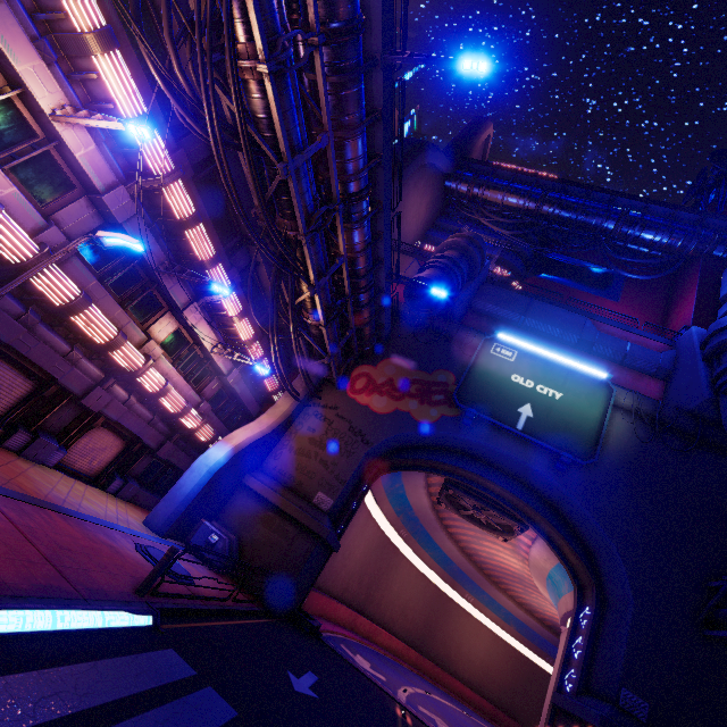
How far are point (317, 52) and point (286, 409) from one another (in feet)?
49.0

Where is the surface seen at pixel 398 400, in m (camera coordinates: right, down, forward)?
(2.05, 2.18, 21.48)

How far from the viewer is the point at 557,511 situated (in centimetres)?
1981

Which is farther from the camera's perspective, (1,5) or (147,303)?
(147,303)

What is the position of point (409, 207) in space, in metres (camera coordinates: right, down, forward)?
(4.79, -16.27, 37.88)

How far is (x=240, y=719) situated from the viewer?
647cm

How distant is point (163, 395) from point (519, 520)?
2126cm

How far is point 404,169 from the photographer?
32.1m

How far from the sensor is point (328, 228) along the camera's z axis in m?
15.9

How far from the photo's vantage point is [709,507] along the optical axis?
1730 centimetres

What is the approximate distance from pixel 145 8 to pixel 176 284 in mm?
8123

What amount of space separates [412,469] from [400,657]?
24.6m

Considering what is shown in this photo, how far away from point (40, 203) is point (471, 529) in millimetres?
35153

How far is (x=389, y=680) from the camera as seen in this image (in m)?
20.6

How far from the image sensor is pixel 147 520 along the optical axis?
574 inches

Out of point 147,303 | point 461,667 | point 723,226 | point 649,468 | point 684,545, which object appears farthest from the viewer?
point 461,667

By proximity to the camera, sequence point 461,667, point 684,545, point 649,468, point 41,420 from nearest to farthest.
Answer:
point 41,420 < point 684,545 < point 649,468 < point 461,667

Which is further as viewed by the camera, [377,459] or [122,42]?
[377,459]

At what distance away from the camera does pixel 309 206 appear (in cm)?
1307

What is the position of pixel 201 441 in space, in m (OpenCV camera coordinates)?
(-8.49, 4.08, 19.06)

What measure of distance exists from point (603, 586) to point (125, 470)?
2315 centimetres

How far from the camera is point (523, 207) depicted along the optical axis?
134 ft

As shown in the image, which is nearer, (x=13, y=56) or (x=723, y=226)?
(x=13, y=56)
